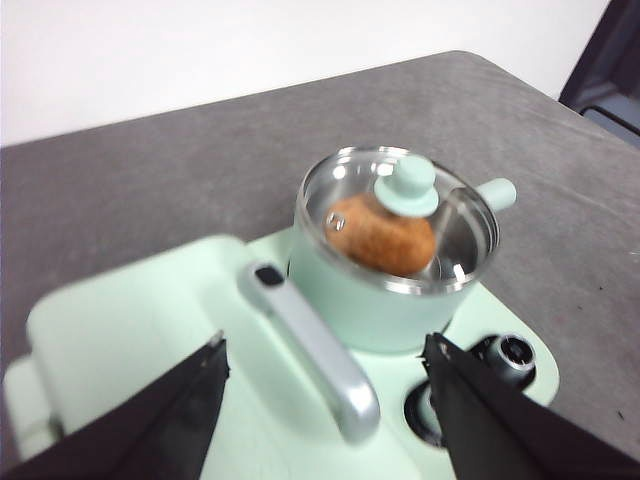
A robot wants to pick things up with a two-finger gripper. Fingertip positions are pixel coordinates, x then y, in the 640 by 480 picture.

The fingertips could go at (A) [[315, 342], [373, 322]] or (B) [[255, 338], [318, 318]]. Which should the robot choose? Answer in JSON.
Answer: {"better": "B", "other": "finger_hits_object"}

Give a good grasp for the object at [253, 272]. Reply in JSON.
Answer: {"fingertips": [[271, 392], [344, 328]]}

